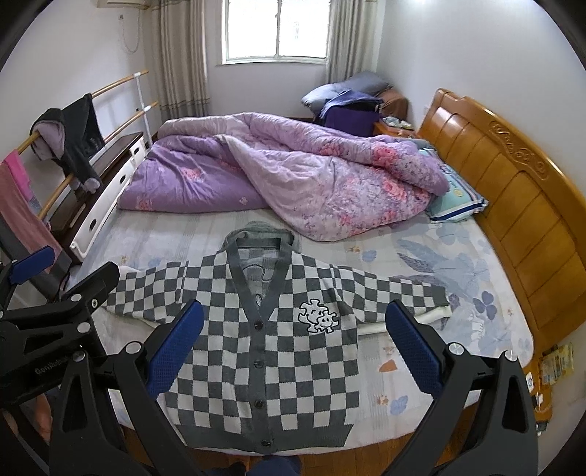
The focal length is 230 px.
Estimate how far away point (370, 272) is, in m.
0.773
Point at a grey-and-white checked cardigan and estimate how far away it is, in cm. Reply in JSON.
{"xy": [264, 363], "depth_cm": 52.7}
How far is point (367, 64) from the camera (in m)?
2.199
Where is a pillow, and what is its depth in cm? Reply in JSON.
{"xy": [458, 203], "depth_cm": 93.6}
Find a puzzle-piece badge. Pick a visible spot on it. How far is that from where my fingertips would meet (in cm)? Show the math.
Where the fingertips would meet: pixel (294, 301), depth ≈ 12.9 cm
Puzzle-piece badge: pixel (318, 316), depth ≈ 62.3 cm
Ahead = object depth − fingertip depth = 62.3 − 12.9 = 49.4 cm
Right of the fingertips ≈ 7.3 cm
Down from the fingertips ≈ 18.6 cm
Straight-line distance = √(ahead² + right² + down²) = √(49.4² + 7.3² + 18.6²) = 53.3 cm
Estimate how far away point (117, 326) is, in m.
0.542
